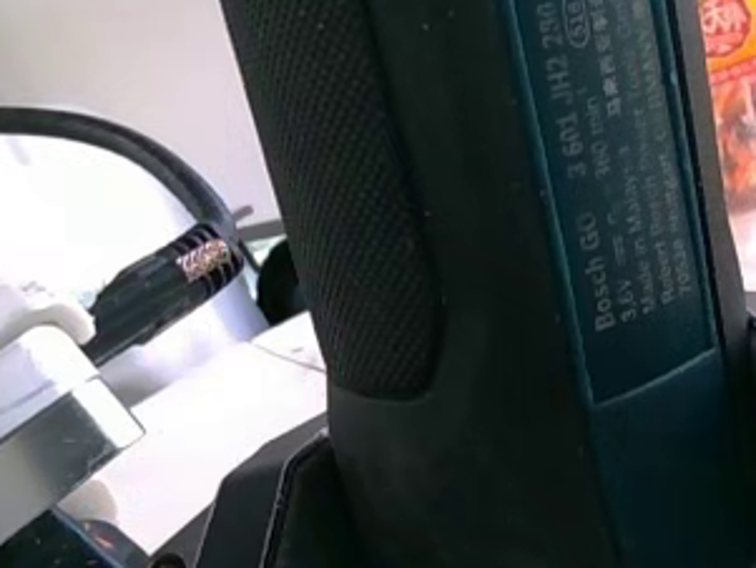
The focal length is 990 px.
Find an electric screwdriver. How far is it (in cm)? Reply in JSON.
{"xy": [478, 91], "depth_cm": 6.2}
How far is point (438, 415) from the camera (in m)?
0.071
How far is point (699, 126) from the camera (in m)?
0.069
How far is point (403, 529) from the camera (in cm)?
7.8
